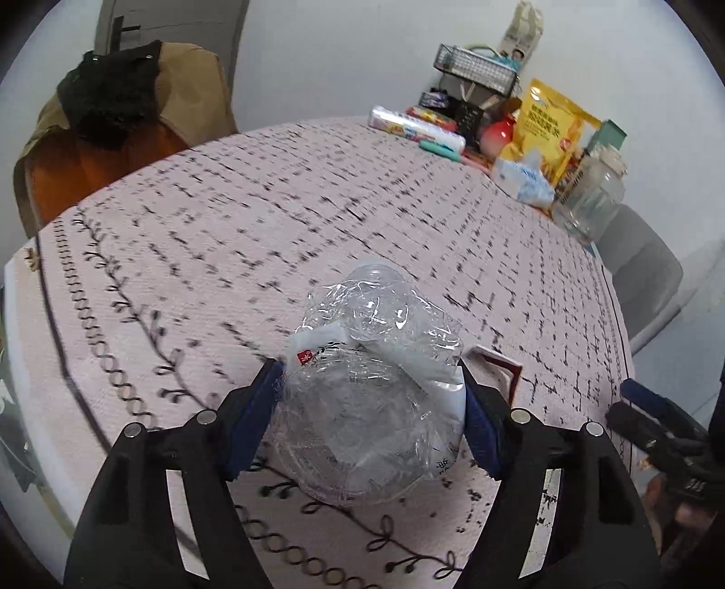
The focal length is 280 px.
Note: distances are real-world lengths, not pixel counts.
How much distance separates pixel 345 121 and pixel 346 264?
1.443ft

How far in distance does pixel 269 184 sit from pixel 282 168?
0.138 feet

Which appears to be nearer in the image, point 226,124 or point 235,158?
point 235,158

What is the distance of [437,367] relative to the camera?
0.09 meters

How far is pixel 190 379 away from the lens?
0.408ft

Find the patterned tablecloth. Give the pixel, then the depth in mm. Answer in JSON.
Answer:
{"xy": [272, 218], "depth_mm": 229}

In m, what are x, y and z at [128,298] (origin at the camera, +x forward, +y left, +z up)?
(0.139, 0.158, -0.006)

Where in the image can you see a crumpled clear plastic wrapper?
(372, 399)

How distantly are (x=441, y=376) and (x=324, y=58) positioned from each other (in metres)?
1.37

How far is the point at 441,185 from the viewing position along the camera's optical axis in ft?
1.27

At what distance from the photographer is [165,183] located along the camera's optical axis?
0.746ft

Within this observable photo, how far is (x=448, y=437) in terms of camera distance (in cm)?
9.1

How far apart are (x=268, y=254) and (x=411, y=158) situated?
0.33 m

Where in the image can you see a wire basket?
(476, 68)

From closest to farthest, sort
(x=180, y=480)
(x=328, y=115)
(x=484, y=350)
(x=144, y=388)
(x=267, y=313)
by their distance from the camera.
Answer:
(x=180, y=480) → (x=144, y=388) → (x=267, y=313) → (x=484, y=350) → (x=328, y=115)

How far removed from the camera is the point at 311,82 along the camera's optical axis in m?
1.02

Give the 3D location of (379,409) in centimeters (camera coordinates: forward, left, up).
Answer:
(9.4, -0.6, -4.3)

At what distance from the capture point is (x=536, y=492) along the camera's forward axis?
4.2 cm

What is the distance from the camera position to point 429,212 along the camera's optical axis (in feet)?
1.02

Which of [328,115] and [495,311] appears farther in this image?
[328,115]

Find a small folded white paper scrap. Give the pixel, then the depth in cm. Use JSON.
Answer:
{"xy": [496, 369], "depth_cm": 18.4}
